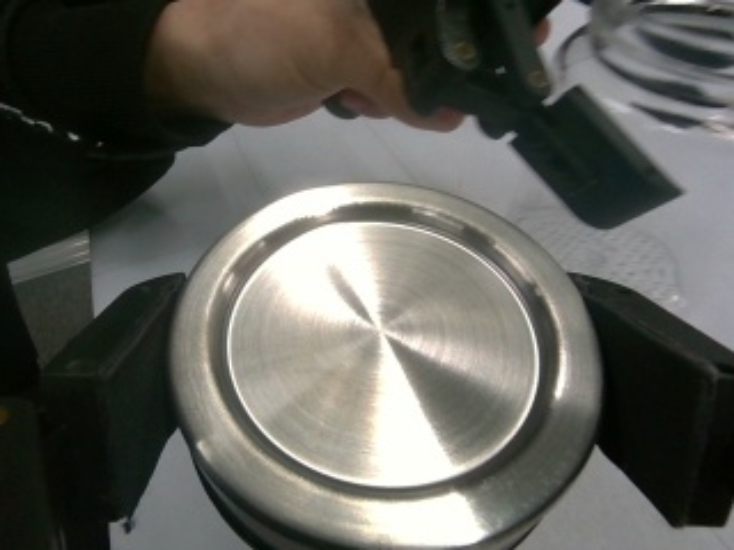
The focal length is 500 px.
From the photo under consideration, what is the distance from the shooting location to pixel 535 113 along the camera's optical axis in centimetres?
13.6

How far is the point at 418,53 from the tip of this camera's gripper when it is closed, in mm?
68

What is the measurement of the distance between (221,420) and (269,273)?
0.081ft

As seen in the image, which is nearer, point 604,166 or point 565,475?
point 565,475

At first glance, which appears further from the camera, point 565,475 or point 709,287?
point 709,287

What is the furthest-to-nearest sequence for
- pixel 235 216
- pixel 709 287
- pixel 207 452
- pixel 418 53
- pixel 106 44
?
pixel 235 216, pixel 709 287, pixel 106 44, pixel 418 53, pixel 207 452

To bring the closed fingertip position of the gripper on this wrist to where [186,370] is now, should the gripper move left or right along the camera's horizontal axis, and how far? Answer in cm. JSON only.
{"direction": "left", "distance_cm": 2.6}

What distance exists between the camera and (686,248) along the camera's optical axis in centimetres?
27.5

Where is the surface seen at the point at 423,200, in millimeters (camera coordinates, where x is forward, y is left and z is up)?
(88, -10, 13)

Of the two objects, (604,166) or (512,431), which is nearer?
(512,431)

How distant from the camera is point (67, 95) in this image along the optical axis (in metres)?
0.21

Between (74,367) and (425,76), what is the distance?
104mm

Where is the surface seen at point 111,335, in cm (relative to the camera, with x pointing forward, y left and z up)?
(6.7, 3.6, -0.9)

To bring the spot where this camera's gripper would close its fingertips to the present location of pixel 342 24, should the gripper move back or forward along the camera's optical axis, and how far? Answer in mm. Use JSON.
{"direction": "forward", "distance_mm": 55}

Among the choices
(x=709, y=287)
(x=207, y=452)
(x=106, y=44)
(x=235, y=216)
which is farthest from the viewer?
(x=235, y=216)

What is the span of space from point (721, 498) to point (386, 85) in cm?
14.3

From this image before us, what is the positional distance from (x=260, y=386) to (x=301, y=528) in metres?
0.02

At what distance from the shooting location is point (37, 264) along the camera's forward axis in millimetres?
1207

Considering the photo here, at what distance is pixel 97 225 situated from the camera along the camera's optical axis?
11.58 inches

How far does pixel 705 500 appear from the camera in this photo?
6.8cm

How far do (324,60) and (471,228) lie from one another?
0.12 m

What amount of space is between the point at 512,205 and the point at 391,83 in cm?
15.8

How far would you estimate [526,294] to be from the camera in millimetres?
81

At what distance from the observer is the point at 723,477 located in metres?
0.07

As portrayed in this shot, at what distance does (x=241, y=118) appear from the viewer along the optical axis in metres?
0.22

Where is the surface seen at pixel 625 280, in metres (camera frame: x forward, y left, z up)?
(0.262, -0.129, -0.003)

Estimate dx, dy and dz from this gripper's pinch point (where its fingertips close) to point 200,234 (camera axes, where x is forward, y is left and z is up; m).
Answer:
(0.176, 0.098, 0.032)
